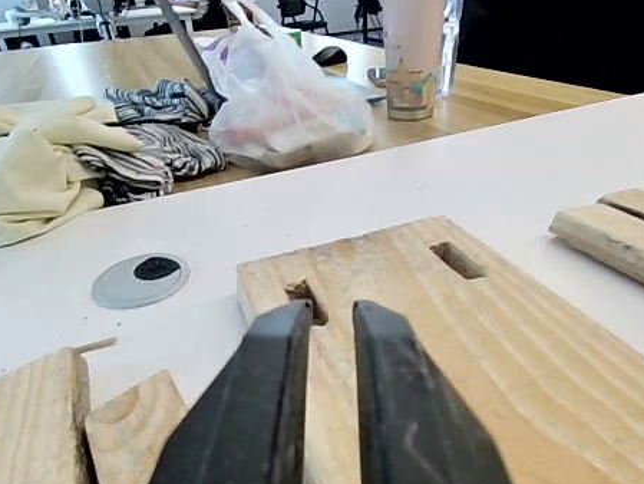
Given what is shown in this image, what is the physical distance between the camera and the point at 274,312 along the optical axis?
0.284ft

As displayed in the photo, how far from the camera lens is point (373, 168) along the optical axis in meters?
0.418

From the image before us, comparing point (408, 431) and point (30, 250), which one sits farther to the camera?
point (30, 250)

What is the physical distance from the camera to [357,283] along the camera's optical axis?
0.225 metres

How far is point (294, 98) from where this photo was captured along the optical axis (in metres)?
0.457

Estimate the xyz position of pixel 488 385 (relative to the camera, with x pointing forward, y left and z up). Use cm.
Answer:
(16.5, -6.4, -5.5)

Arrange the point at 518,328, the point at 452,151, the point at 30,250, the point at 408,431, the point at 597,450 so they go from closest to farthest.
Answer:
the point at 408,431
the point at 597,450
the point at 518,328
the point at 30,250
the point at 452,151

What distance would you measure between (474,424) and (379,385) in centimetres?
1.4

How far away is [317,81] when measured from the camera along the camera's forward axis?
0.473 m

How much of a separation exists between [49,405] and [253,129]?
340mm

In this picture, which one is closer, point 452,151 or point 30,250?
point 30,250

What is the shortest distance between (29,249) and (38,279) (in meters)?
0.048

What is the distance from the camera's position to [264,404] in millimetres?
63

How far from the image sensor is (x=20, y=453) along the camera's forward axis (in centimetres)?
16.0

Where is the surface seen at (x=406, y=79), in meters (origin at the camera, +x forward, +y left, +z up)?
(0.590, -0.112, 0.213)

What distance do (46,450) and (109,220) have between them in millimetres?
228

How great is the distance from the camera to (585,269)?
0.265 m

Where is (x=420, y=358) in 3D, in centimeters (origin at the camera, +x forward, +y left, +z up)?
(7.1, -1.6, -1.9)

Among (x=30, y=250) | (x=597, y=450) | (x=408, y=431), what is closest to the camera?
(x=408, y=431)

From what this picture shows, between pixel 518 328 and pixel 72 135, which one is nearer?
pixel 518 328

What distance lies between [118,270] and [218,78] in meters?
0.301

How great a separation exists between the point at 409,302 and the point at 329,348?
50 millimetres

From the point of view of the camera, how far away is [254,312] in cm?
21.1
